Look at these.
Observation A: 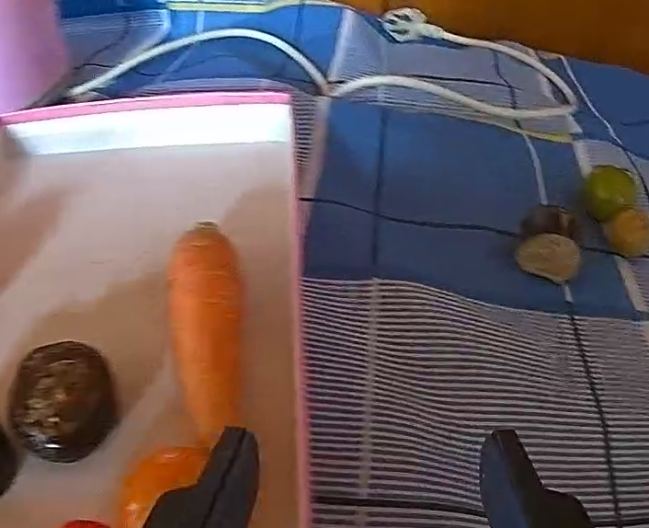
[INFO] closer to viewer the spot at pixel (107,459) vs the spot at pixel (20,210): The spot at pixel (107,459).
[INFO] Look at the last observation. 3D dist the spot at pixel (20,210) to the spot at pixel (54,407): 0.15m.
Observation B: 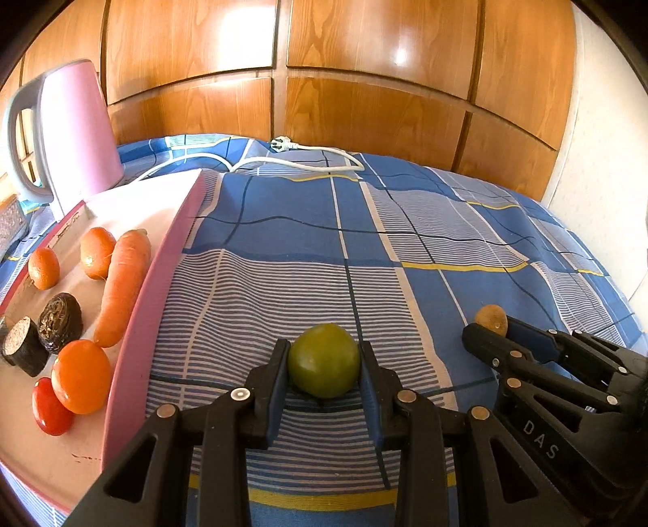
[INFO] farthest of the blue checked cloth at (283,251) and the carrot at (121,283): The blue checked cloth.
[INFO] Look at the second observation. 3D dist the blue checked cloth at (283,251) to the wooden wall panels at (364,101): 0.36m.
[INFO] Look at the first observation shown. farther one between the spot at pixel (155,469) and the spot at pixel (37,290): The spot at pixel (37,290).
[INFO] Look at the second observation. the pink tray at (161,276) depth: 0.13m.
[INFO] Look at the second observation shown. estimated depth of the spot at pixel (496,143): 0.40m.
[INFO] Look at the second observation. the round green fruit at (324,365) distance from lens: 0.10m.
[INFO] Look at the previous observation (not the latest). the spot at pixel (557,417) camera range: 0.19m.
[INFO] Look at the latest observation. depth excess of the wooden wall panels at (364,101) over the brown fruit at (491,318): 0.23m.
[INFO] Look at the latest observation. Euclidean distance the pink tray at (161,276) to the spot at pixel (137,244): 0.04m.
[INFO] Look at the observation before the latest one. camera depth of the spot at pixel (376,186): 0.29m.
